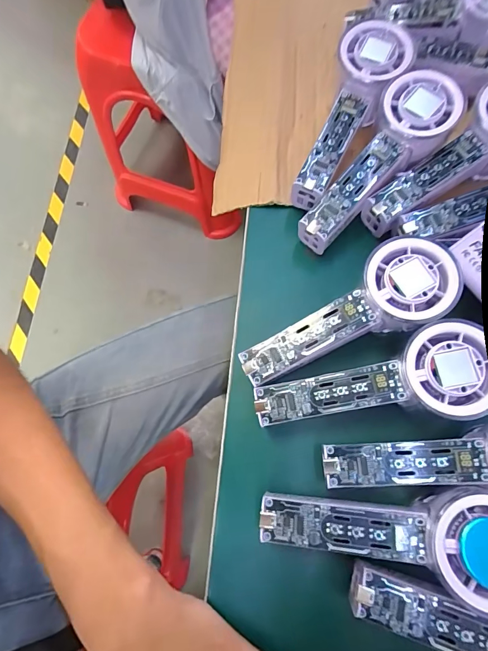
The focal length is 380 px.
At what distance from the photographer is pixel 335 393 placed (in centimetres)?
24.0

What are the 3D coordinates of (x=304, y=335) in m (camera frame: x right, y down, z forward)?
(0.039, 0.007, 0.249)

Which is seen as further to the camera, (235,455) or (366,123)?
(366,123)

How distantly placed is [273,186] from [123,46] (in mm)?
651

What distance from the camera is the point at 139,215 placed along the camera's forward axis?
1.231 meters

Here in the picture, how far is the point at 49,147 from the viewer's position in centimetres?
146.3

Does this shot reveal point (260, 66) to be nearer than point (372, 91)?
No

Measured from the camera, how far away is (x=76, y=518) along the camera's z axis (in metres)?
0.265

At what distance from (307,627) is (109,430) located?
297 millimetres

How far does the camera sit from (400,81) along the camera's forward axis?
0.278 m

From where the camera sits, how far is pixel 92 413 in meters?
0.439

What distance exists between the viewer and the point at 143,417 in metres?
0.464

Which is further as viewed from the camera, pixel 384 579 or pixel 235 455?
pixel 235 455

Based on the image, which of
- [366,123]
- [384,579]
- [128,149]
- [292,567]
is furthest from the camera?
[128,149]

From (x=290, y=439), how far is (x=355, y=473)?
5.4 cm

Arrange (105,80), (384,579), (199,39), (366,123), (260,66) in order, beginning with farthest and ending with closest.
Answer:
(199,39)
(105,80)
(260,66)
(366,123)
(384,579)

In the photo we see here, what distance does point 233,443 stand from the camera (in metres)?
0.275

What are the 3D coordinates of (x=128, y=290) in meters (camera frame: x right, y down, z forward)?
(-0.339, -0.103, 1.116)

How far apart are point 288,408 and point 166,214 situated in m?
1.091

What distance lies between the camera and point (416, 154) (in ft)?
0.935

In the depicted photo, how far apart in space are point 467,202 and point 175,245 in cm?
99.1

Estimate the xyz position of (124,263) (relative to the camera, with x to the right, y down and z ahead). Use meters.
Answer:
(-0.366, -0.189, 1.167)

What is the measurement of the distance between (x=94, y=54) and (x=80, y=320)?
646 millimetres
